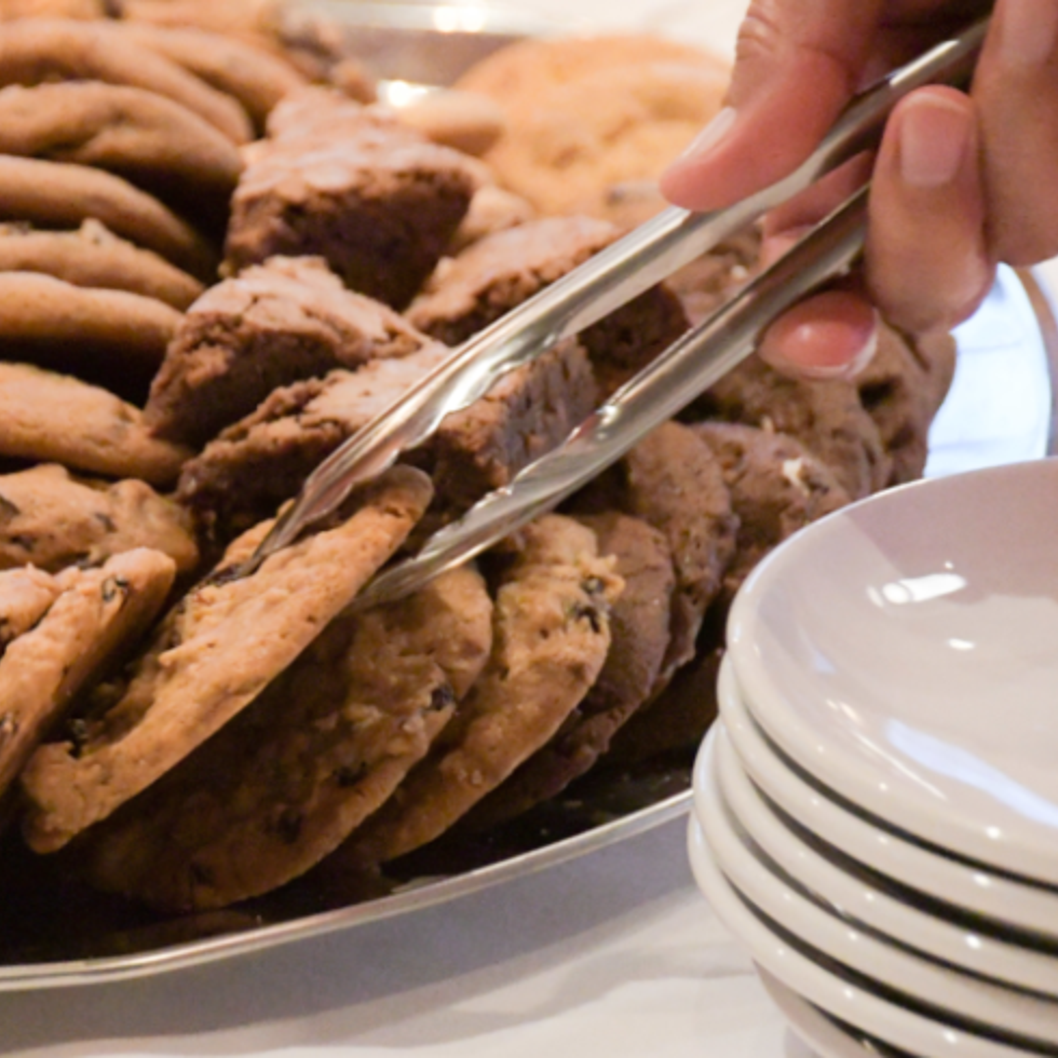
(1) The metal tongs — depth? Use a full sentence.
Solution: The z-distance from the camera to the metal tongs is 0.292 m.
(2) i need the depth for the point at (830, 344)
Use a full sentence.
Solution: The point at (830, 344) sits 0.299 m from the camera.
(3) What's the depth of the point at (866, 134) in this frame? Use a full sentence.
Solution: The picture puts the point at (866, 134) at a depth of 0.286 m.
(4) What depth does the camera see the point at (150, 823) at? Use a full sentence.
Solution: The distance from the camera to the point at (150, 823) is 0.302 m.
(5) What distance is the point at (758, 329) from the camera at? Use a full sentence.
Solution: The camera is separated from the point at (758, 329) by 0.302 m.
